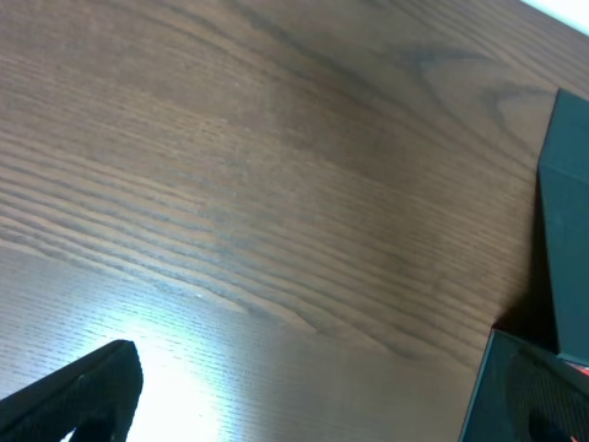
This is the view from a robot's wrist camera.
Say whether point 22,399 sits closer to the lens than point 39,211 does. yes
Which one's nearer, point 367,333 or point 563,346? point 563,346
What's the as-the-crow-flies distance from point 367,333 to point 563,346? approx. 15.2 centimetres
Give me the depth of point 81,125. approx. 31.2 centimetres
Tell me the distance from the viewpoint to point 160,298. approx. 32.3 centimetres
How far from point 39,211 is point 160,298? approx. 11.0 centimetres
